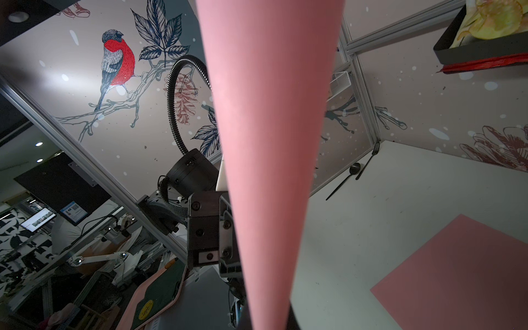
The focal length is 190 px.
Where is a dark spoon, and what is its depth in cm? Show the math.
Pixel: (354, 168)
Edges: (327, 200), (359, 163)
Size in the image = √((359 − 327)² + (200 − 163)²) = 49 px
Real size ≈ 19.8 cm
Distance from the camera = focal length × real size ÷ size in the image = 190 × 19.8 ÷ 49 = 76.8 cm
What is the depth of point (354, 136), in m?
0.902
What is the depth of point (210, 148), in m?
0.749
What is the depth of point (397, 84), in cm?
68.7
